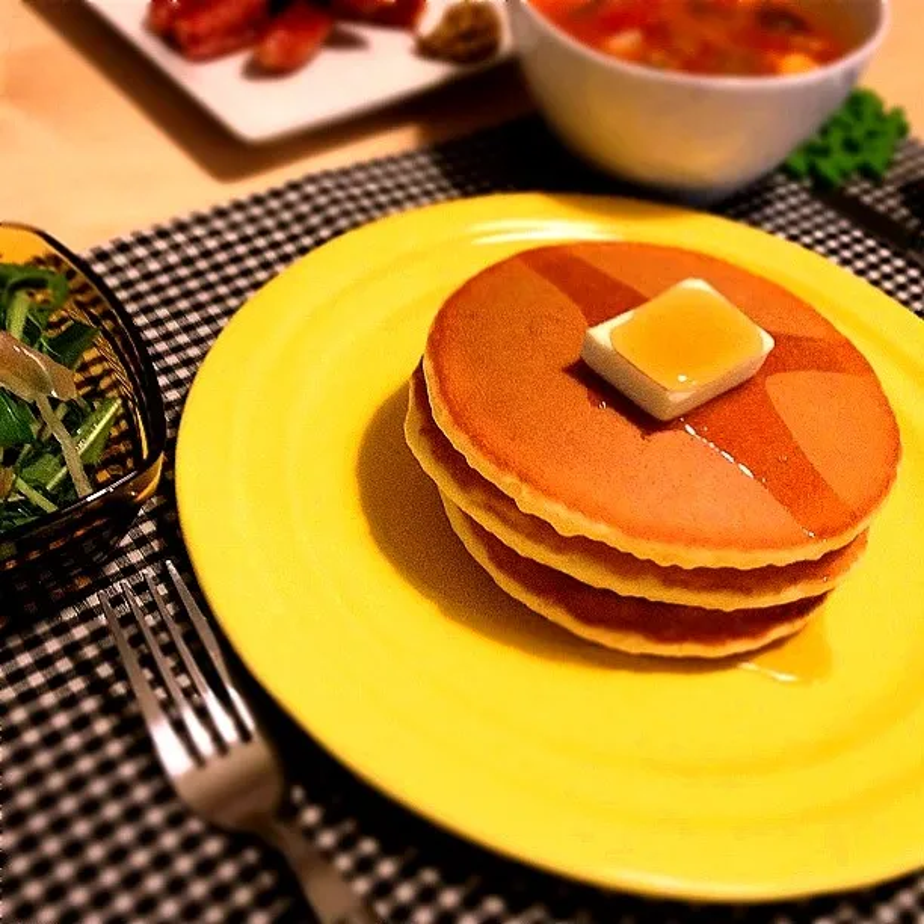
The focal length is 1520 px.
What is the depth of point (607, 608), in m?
0.352
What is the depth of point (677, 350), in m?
0.358
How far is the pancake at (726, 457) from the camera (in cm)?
35.3
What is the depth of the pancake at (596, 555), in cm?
34.5
